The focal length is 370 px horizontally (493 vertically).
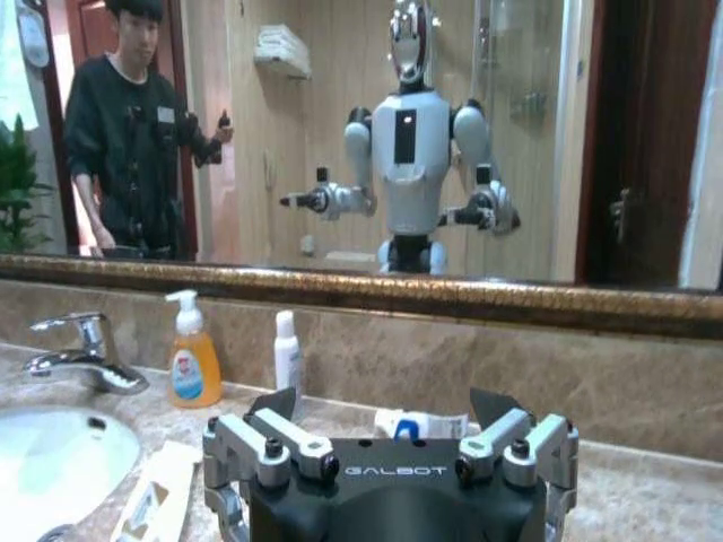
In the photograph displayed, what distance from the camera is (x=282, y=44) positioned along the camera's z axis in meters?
2.446

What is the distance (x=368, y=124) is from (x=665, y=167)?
0.947 meters

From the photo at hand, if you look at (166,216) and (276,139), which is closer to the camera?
(166,216)

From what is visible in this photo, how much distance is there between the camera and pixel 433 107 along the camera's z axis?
124.9cm

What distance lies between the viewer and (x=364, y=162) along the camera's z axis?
145.2 centimetres

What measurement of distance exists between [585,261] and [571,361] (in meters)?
1.143

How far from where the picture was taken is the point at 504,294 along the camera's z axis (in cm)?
52.8

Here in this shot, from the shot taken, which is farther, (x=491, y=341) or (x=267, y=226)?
(x=267, y=226)

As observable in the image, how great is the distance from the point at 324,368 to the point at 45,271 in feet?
2.137

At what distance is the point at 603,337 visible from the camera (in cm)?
50.7

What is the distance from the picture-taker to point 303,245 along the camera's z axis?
3168 mm

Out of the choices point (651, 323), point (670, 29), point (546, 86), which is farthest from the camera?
point (546, 86)

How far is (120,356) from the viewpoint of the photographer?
789mm

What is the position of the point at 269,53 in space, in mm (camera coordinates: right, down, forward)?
(-633, -1130, 2449)

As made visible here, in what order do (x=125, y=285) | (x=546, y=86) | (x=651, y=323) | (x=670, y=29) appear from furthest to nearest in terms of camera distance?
(x=546, y=86)
(x=670, y=29)
(x=125, y=285)
(x=651, y=323)

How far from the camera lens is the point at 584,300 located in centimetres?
50.2

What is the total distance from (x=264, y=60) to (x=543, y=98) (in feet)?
6.164

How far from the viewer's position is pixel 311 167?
305.9 centimetres

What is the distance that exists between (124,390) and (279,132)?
2.308 meters

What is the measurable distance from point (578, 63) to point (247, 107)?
1.895 meters

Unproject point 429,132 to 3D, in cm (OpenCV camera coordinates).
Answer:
(22.4, -37.4, 125.1)

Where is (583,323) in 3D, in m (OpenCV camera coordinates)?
(0.309, 0.047, 0.513)

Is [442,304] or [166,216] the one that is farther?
[166,216]
